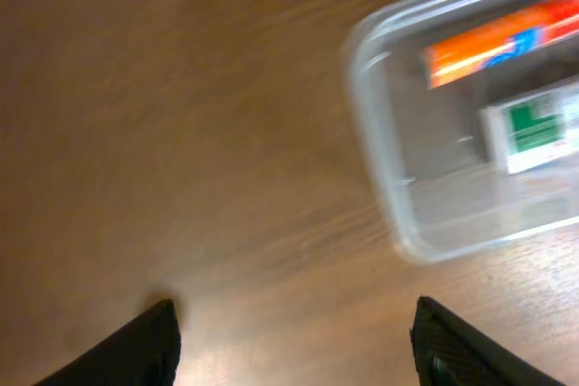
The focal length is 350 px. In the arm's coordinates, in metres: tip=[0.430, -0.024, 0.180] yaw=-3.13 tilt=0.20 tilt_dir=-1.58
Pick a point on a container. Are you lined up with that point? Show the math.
Container: pixel (463, 207)
Spot straight below the gripper: (297, 176)
Error right in the picture ≈ 0.139 m
Error up in the picture ≈ -0.026 m
Picture right, in the arm's axes = (cos(yaw), sin(yaw)) = (cos(-3.13), sin(-3.13)) = (-1.000, -0.012)
Picture up, in the arm's axes = (-sin(yaw), cos(yaw)) = (0.012, -1.000)
Move = error right × picture right + error up × picture up = 0.139 × (-1.000, -0.012) + (-0.026) × (0.012, -1.000) = (-0.139, 0.024) m
Goal = tip + move = (0.430, -0.024) + (-0.139, 0.024) = (0.291, 0.000) m
Length of the move = √((-0.139)² + 0.024²) = 0.141 m
Lined up (within 0.02 m)? 0.141 ≥ 0.02, so no
